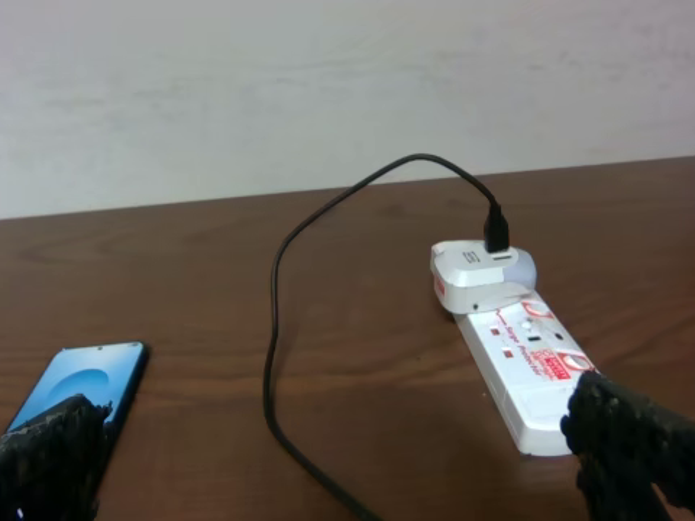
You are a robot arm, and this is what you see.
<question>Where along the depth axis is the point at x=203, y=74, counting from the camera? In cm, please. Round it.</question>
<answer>Close to 52 cm.</answer>
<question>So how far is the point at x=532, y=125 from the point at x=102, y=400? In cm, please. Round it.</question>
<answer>Approximately 56 cm.</answer>
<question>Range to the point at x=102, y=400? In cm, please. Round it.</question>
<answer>About 31 cm from the camera.</answer>
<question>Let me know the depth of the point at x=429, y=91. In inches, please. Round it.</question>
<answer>22 in from the camera.</answer>
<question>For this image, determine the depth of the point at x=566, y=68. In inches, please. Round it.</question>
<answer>Around 22 in.</answer>
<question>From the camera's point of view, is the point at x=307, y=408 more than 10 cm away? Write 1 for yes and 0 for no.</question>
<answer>1</answer>
